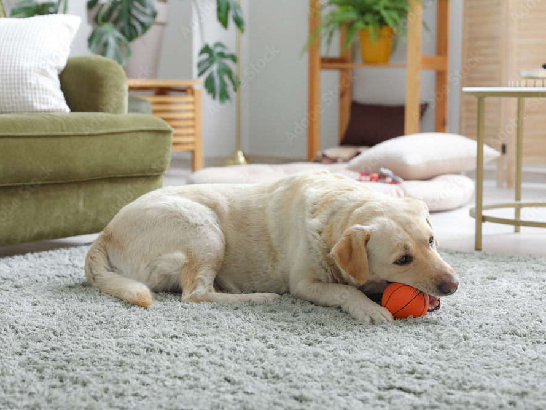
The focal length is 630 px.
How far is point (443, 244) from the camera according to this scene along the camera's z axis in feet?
8.96

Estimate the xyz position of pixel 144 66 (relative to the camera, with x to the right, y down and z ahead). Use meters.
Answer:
(-0.99, -1.06, 4.81)

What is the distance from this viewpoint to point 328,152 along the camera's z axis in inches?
191

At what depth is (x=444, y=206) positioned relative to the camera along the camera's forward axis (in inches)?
139

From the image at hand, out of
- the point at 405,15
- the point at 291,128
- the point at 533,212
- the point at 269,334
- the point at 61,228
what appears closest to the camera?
the point at 269,334

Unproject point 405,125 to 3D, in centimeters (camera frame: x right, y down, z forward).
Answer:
(99, -60, 471)

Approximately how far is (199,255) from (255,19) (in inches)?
176

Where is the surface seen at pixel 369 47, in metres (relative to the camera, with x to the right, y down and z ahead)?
(0.74, -1.21, 4.80)

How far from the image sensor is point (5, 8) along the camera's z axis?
16.0 feet

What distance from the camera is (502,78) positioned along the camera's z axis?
4485 mm

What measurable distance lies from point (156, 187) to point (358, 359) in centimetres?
165

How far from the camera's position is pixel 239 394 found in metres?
1.24

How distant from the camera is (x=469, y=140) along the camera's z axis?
4.03 m

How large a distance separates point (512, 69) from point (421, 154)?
1287mm

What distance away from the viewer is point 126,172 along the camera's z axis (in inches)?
106

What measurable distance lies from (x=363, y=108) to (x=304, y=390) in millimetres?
4182

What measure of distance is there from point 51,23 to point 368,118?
285 centimetres

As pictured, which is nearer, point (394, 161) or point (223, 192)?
point (223, 192)

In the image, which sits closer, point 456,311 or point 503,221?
point 456,311

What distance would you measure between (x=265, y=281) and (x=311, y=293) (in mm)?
209

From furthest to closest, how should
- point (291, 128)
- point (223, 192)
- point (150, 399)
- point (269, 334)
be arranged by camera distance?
1. point (291, 128)
2. point (223, 192)
3. point (269, 334)
4. point (150, 399)

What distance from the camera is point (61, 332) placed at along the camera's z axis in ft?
5.28

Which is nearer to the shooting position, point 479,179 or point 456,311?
point 456,311
